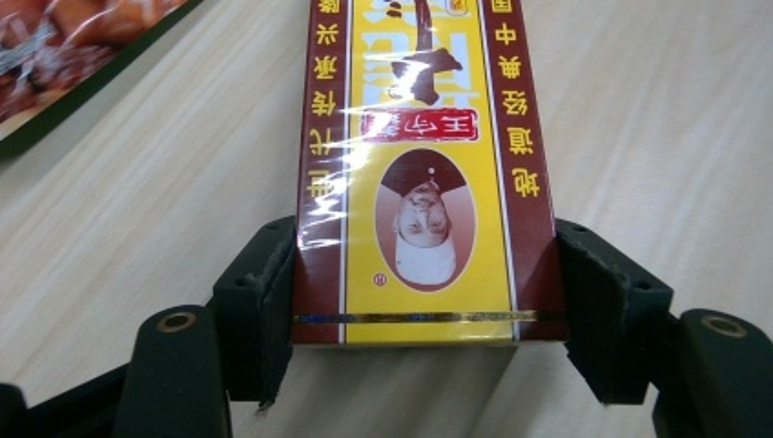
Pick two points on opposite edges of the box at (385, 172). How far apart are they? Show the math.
Actual size ≈ 5.4 cm
Edges: (299, 172), (546, 172)
Apparent size = 546 − 299 = 247 px
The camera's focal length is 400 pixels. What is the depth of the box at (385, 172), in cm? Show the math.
Distance from the camera = focal length × actual size ÷ apparent size = 400 × 5.4 ÷ 247 = 8.7 cm
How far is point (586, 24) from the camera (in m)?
0.140
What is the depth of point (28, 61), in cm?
11.9
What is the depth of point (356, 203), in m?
0.085
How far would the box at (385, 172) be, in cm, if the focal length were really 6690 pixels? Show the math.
Distance from the camera = focal length × actual size ÷ apparent size = 6690 × 5.4 ÷ 247 = 146.3 cm
